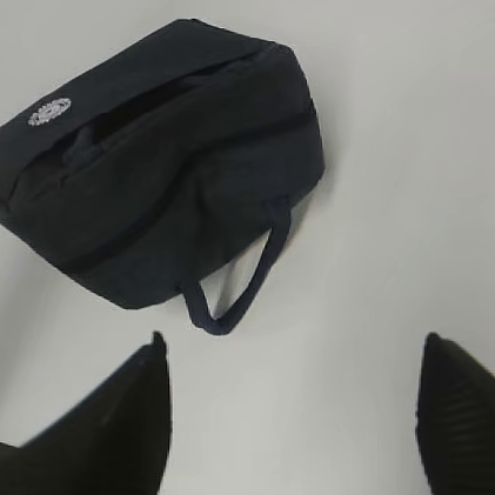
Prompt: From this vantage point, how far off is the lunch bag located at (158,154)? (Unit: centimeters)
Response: 36.4

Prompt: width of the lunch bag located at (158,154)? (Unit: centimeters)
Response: 20.7

